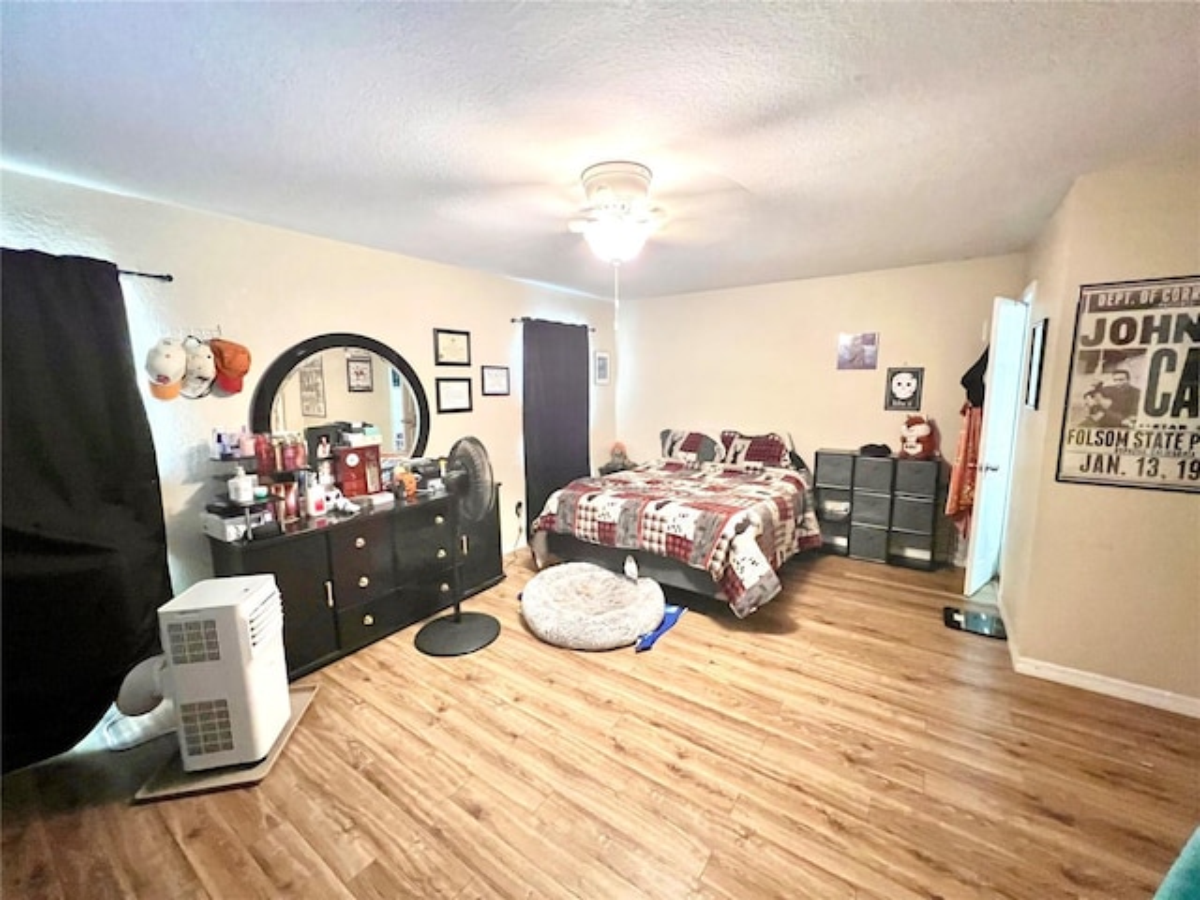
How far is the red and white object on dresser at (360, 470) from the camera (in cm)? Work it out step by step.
Opposite edges: (357, 446), (357, 496)
Real size ~ 28.9 cm
Size in the image = 496 - 446 = 50 px
Focal length ~ 490 px
Distance from the camera = focal length * real size / size in the image = 490 * 28.9 / 50 = 283.2 cm
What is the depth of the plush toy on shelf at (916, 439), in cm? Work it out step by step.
Opposite edges: (918, 415), (918, 459)
Real size ~ 33.4 cm
Size in the image = 459 - 415 = 44 px
Distance from the camera = focal length * real size / size in the image = 490 * 33.4 / 44 = 372.0 cm
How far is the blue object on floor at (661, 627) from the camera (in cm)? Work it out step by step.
Opposite edges: (679, 605), (640, 652)
Real size ~ 35.9 cm
Size in the image = sqrt((679 - 640)**2 + (652 - 605)**2) = 61 px
Distance from the camera = focal length * real size / size in the image = 490 * 35.9 / 61 = 288.4 cm
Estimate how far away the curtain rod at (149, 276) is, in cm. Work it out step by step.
Opposite edges: (117, 273), (174, 278)
Real size ~ 25.3 cm
Size in the image = sqrt((174 - 117)**2 + (278 - 273)**2) = 57 px
Distance from the camera = focal length * real size / size in the image = 490 * 25.3 / 57 = 217.5 cm
